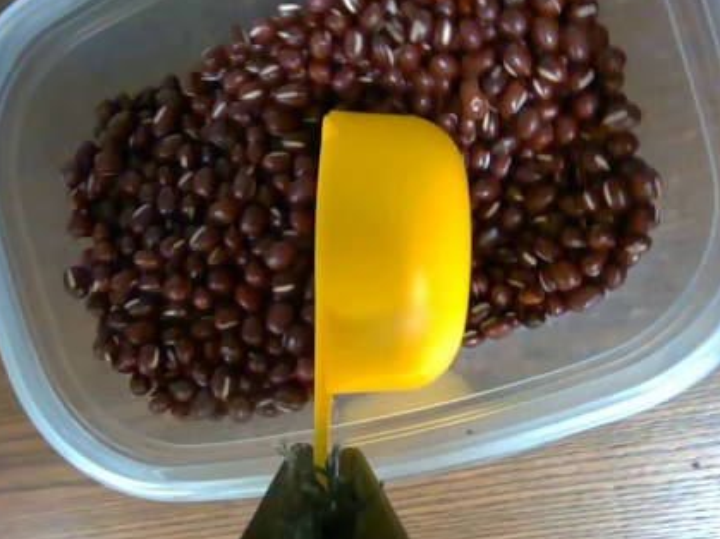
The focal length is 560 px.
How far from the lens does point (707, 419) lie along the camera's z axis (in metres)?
0.17

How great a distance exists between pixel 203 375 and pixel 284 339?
0.072 ft

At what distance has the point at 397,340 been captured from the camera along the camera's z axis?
0.354 ft

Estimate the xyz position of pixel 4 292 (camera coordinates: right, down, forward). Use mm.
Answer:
(-82, 5, 124)

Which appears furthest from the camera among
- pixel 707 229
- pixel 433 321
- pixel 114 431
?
pixel 707 229

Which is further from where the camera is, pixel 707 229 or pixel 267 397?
pixel 707 229

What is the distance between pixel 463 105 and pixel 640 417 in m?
0.11

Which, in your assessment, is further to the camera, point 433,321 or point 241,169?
point 241,169

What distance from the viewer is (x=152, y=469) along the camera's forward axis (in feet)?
0.40

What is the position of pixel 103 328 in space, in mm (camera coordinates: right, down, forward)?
(-65, 15, 137)

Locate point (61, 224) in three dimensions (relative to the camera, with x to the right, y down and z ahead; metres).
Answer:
(-0.076, -0.012, 0.139)

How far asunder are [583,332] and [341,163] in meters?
0.10

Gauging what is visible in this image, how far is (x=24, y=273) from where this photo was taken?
128mm

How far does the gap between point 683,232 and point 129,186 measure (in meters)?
0.15

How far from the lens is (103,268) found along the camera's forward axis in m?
0.14

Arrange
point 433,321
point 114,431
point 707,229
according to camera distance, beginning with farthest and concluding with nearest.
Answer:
point 707,229 > point 114,431 > point 433,321

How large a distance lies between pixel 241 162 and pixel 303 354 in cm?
5.0

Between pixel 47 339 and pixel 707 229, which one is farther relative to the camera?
pixel 707 229

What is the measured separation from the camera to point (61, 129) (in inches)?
5.38

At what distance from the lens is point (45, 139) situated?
134 mm

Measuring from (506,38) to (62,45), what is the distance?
0.10 meters

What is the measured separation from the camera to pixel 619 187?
12.7cm

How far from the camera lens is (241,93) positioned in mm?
138
